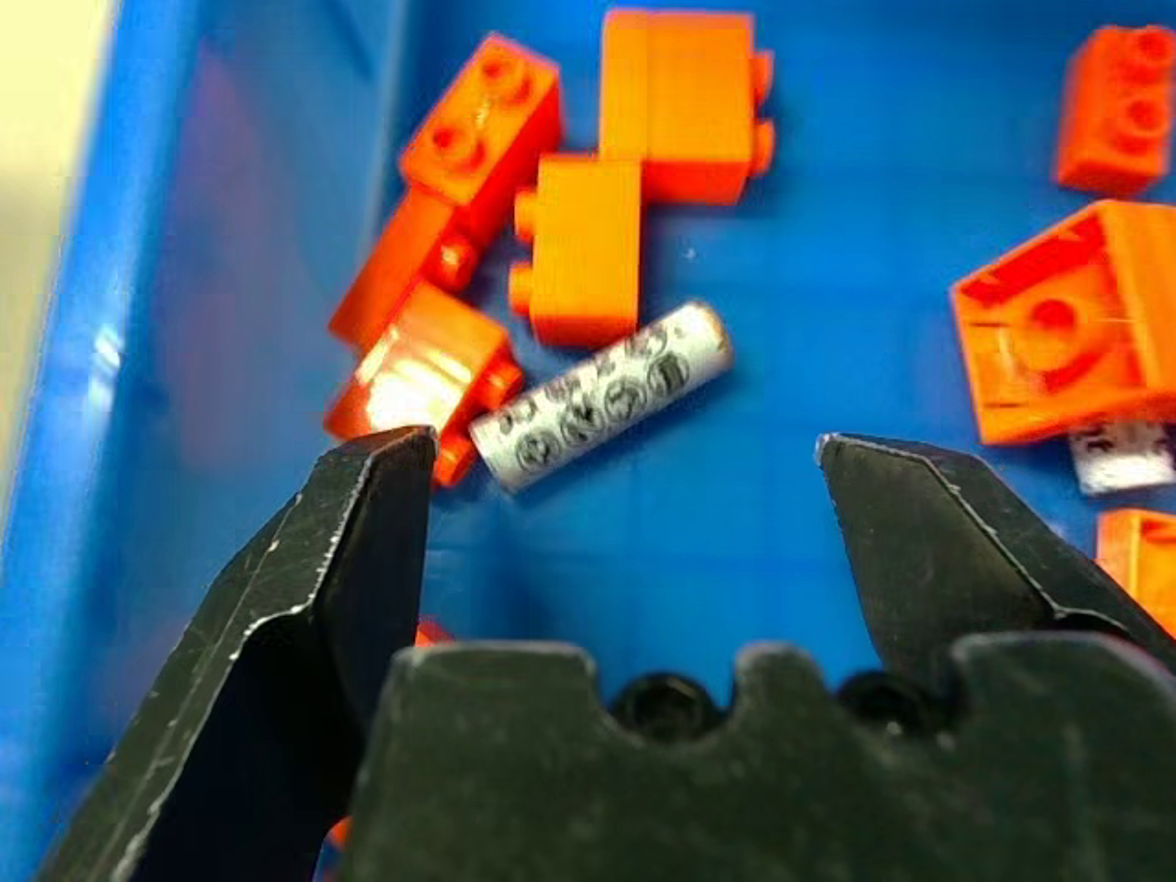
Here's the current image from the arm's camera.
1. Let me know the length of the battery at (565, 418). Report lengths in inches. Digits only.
2
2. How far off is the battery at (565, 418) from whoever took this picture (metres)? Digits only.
0.12
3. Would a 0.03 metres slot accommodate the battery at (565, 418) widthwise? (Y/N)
Y.
